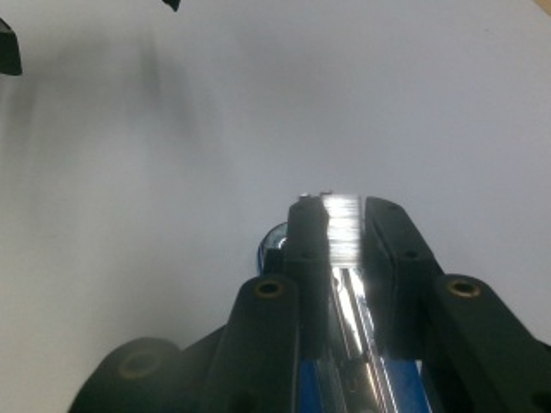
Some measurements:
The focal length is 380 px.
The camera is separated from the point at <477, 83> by 24 centimeters.
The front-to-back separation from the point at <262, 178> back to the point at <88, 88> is 6 centimeters.
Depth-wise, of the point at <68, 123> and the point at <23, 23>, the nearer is the point at <68, 123>.
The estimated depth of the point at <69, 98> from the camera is 27 centimeters.
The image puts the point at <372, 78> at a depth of 26 centimeters.
